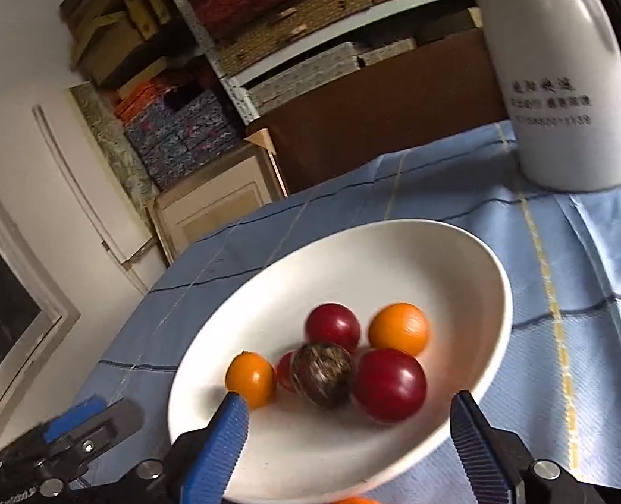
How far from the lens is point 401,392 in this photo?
0.162 m

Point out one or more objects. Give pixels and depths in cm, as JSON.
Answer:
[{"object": "white thermos jug", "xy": [563, 77], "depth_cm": 23.1}, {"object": "white plate", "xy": [408, 267], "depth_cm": 29.2}]

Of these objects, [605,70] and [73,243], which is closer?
[605,70]

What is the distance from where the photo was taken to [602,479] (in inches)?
3.83

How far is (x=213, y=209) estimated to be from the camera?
1362 millimetres

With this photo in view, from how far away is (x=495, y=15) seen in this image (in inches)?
9.99

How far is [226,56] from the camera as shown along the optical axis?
1.119m

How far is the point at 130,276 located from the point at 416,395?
149.0 centimetres

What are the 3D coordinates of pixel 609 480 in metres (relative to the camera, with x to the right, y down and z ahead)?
(0.128, 0.095, 0.094)

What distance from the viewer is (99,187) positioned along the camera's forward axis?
1.349 m

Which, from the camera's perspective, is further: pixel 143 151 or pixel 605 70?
pixel 143 151

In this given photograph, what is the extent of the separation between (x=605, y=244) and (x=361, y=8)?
1027 mm

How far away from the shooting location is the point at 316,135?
1.180m

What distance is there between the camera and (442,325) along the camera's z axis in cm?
22.6

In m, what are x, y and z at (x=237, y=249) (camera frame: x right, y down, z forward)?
(-0.116, -0.006, 0.573)

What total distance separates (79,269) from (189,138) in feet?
2.224

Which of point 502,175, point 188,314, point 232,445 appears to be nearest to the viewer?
point 232,445

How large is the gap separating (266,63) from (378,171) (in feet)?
2.612
